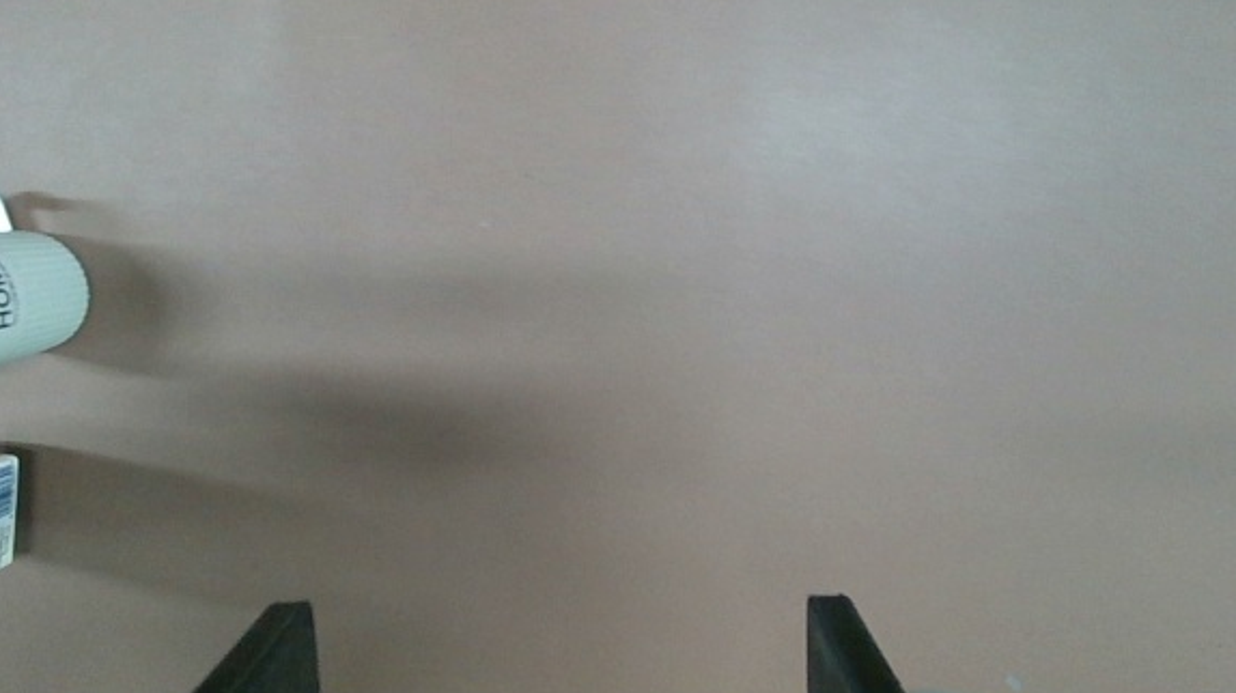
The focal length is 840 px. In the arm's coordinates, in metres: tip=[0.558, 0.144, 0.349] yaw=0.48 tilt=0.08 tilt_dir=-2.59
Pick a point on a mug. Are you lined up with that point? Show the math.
Mug: at (3, 300)
Where the gripper would land: (644, 335)
Gap right in the image: about -0.346 m
Gap up in the image: about 0.031 m
Image right, in the arm's axes = (cos(yaw), sin(yaw)) = (cos(0.48), sin(0.48)) = (0.887, 0.462)
Image up, in the arm's axes = (-sin(yaw), cos(yaw)) = (-0.462, 0.887)
Move = gap right * image right + gap up * image up = -0.346 * (0.887, 0.462) + 0.031 * (-0.462, 0.887) = (-0.321, -0.132) m
Target = tip + move = (0.558, 0.144) + (-0.321, -0.132) = (0.237, 0.012) m
Length of the move = sqrt((-0.321)^2 + (-0.132)^2) = 0.347 m
Lined up (within 0.02 m)? 0.347 >= 0.02, so no
